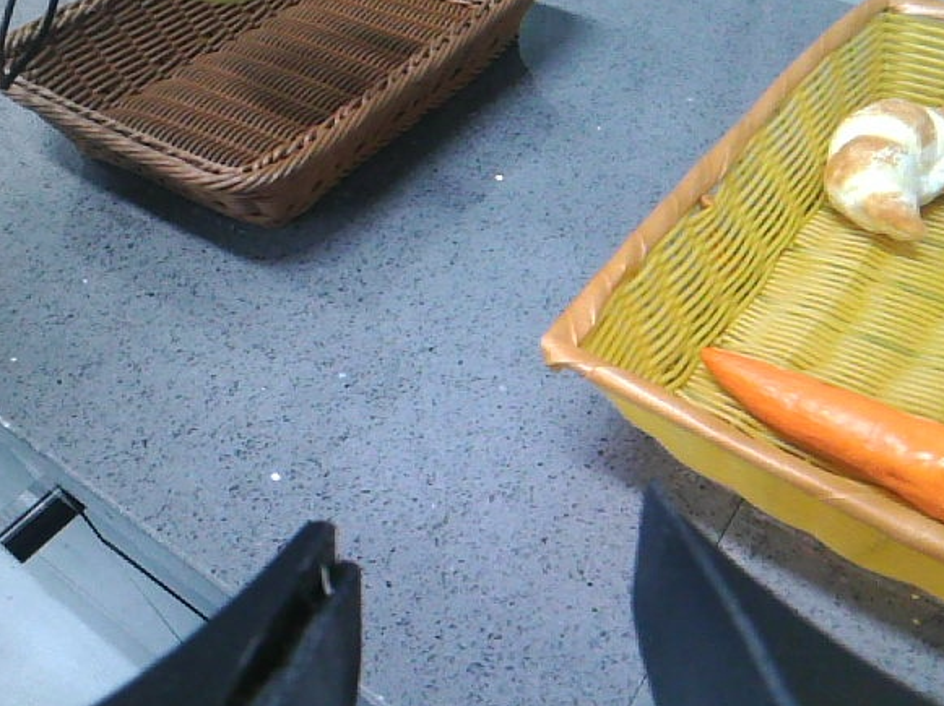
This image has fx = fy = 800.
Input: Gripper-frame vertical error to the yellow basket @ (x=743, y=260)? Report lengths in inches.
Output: down by 1.1 in
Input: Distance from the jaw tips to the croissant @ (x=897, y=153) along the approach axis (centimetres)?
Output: around 33.1 cm
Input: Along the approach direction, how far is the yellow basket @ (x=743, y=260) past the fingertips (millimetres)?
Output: around 301 mm
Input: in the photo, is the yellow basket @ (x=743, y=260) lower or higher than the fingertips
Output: higher
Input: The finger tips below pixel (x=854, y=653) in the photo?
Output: no
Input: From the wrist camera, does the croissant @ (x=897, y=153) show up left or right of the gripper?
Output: right
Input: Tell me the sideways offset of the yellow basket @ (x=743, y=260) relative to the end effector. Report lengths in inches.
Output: right by 5.1 in
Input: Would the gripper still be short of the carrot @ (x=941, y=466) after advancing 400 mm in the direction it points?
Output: no
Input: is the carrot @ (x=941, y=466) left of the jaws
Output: no
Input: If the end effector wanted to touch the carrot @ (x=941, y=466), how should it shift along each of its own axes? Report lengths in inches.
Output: right by 6.5 in, down by 2.8 in, forward by 6.5 in
